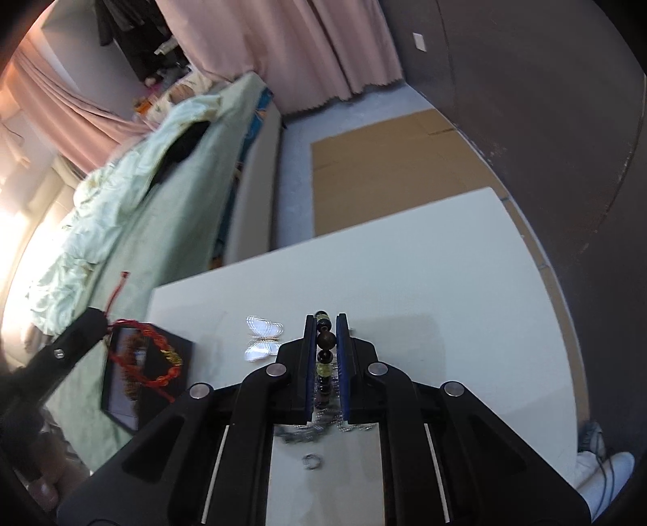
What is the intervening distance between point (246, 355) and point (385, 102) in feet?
4.831

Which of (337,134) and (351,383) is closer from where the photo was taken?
(351,383)

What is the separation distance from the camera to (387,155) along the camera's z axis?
0.946m

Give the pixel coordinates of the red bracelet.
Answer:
(162,364)

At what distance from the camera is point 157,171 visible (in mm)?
570

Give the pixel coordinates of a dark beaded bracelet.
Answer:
(326, 340)

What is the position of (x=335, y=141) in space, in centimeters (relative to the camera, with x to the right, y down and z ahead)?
(5.7, -59.2, 114.4)

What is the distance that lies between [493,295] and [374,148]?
1.006 meters

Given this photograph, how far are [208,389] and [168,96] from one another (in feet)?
6.299

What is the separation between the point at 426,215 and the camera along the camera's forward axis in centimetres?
20.3

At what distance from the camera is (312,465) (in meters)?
0.135

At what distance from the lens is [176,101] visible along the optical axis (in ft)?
4.021

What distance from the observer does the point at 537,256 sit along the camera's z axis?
515mm

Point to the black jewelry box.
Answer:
[121, 409]

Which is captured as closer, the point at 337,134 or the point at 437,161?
the point at 437,161

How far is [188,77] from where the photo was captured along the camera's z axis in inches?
44.20

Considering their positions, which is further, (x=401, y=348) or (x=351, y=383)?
(x=401, y=348)

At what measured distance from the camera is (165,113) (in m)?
1.270

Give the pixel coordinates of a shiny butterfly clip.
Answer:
(263, 336)

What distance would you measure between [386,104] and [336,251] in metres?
1.347

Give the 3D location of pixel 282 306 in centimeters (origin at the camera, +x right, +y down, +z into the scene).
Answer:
(-3.7, 4.2, 21.6)
